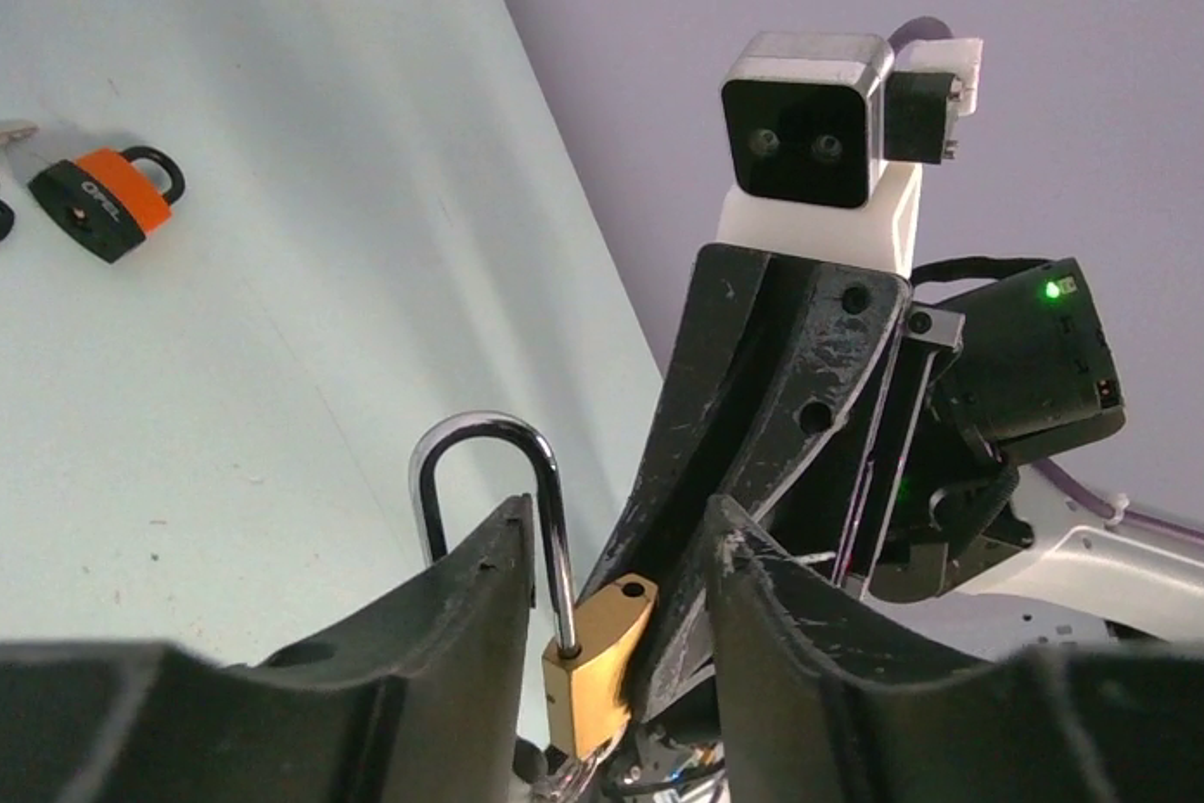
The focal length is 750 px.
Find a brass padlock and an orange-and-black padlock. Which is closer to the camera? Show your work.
Brass padlock: at (587, 708), depth: about 14.7 cm
Orange-and-black padlock: at (94, 191), depth: about 34.2 cm
Compare the depths: 14.7 < 34.2
Closer to the camera: brass padlock
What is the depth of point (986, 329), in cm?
25.2
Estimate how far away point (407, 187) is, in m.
0.567
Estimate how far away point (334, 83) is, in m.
0.534
